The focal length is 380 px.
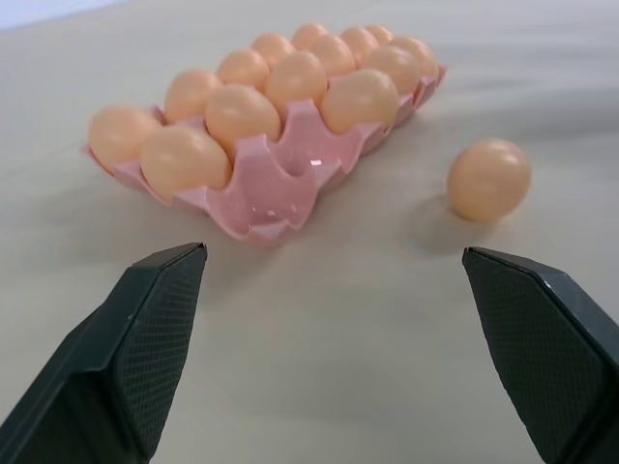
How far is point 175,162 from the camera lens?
159 mm

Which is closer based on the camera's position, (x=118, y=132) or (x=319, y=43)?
(x=118, y=132)

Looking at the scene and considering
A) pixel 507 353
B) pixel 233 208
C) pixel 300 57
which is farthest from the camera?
pixel 300 57

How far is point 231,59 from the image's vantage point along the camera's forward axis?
0.760ft

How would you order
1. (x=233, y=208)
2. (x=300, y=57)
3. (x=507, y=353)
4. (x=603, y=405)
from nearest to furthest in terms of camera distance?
1. (x=603, y=405)
2. (x=507, y=353)
3. (x=233, y=208)
4. (x=300, y=57)

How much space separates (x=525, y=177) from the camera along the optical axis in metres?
0.166

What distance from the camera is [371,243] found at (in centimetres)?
17.8

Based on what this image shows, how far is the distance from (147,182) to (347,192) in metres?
0.102

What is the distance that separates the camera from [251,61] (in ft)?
0.757

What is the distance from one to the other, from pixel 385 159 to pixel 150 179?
0.445ft

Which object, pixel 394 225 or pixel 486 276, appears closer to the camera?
pixel 486 276

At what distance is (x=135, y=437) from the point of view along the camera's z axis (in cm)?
6.3

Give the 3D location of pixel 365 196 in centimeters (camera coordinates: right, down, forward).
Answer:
(3.0, -2.0, 20.6)

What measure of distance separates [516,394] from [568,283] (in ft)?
0.081

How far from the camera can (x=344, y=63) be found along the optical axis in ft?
0.798

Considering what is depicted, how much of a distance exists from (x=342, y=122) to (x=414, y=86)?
66 millimetres

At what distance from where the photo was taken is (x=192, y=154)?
0.162m

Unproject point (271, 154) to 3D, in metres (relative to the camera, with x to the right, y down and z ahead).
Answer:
(-0.018, -0.037, 0.177)

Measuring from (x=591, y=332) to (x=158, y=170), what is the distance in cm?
15.4

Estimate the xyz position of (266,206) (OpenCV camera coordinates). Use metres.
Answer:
(-0.020, -0.013, 0.175)

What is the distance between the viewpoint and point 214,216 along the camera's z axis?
0.152m

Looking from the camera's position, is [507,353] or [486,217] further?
[486,217]

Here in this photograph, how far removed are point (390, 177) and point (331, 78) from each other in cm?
7.4
